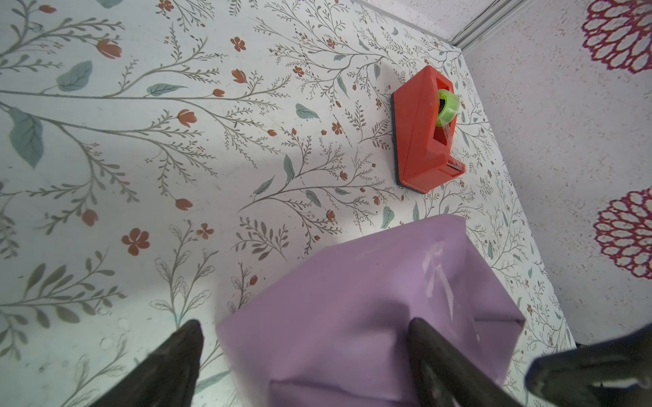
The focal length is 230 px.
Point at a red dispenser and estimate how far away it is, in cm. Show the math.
Pixel: (427, 130)
Opposite edges: (423, 69), (433, 189)
Span in pixels = √((433 − 423)² + (189 − 69)²) = 120 px
Actual span ≈ 15.9 cm
Depth = focal length × actual span ÷ span in pixels = 230 × 15.9 ÷ 120 = 30.5 cm
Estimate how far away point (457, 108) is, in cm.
29.7
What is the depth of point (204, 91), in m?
0.219
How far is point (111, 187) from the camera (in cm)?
16.5
